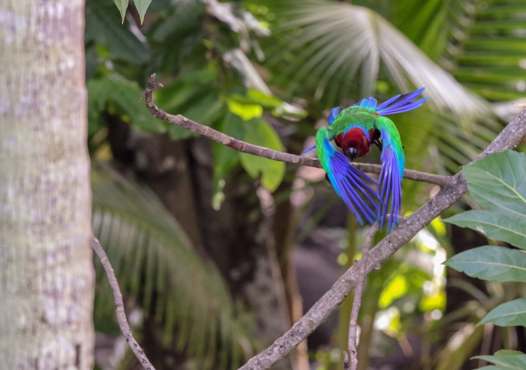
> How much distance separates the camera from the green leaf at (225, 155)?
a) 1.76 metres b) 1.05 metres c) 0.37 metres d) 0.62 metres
a
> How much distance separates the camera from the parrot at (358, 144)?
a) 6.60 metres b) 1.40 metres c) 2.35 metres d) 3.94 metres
b
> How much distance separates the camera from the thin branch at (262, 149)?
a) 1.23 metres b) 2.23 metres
a
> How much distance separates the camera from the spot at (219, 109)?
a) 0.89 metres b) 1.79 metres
b
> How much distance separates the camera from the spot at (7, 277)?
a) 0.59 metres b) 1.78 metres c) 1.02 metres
c
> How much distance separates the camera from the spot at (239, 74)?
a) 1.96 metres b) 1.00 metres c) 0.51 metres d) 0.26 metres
a
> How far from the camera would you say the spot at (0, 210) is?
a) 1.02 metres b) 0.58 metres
a
